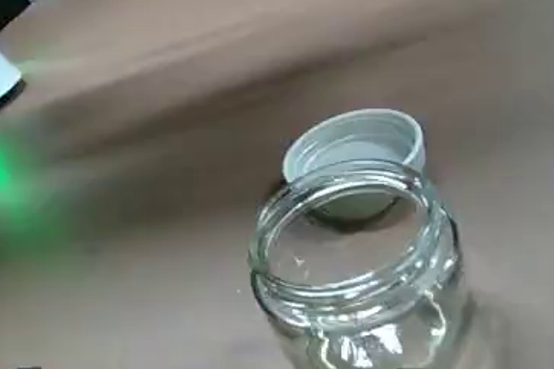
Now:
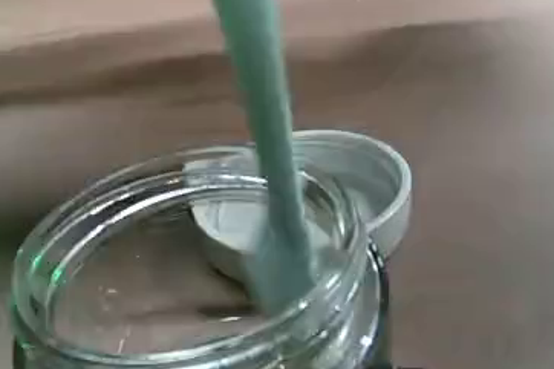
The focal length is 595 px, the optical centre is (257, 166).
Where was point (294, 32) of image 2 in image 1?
[331, 24]
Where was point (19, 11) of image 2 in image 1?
[104, 37]
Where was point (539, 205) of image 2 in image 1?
[508, 141]
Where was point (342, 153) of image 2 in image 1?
[372, 122]
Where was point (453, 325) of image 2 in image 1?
[449, 222]
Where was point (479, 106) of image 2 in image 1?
[474, 71]
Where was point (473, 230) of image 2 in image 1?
[464, 163]
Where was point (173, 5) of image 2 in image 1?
[231, 13]
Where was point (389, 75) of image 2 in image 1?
[408, 55]
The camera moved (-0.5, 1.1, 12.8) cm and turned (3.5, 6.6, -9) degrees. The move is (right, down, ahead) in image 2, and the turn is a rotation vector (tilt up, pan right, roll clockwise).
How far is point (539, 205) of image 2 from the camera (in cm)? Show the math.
In image 1: (508, 141)
Lens distortion: small
Corrected for the turn = (508, 141) rotated by (-3.5, -6.6, 9) degrees = (429, 210)
Shift in x = 429 - 539 = -110 px
Pixels from centre = 429 - 257 = 172 px
Depth = (focal length * move right - pixels from centre * move ahead) / shift = (595 * (-0.5) - 172 * 12.8) / (-110) = (-297.5 - 2201.6) / (-110) = -2499.1 / (-110) = 22.7 cm
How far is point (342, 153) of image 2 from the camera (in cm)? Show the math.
In image 1: (372, 122)
Lens distortion: small
Corrected for the turn = (372, 122) rotated by (-3.5, -6.6, 9) degrees = (305, 172)
Shift in x = 305 - 342 = -37 px
Pixels from centre = 305 - 257 = 48 px
Depth = (focal length * move right - pixels from centre * move ahead) / shift = (595 * (-0.5) - 48 * 12.8) / (-37) = (-297.5 - 614.4) / (-37) = -911.9 / (-37) = 24.6 cm
